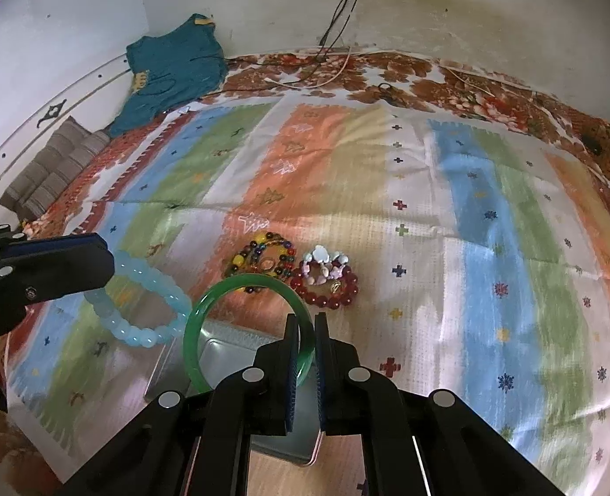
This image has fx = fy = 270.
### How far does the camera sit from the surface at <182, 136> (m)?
0.562m

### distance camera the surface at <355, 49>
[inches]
29.0in

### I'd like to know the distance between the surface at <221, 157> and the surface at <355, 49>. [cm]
66.8cm

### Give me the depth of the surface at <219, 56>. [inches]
31.7in

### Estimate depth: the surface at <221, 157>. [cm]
47.0cm

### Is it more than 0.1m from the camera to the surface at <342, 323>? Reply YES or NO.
YES

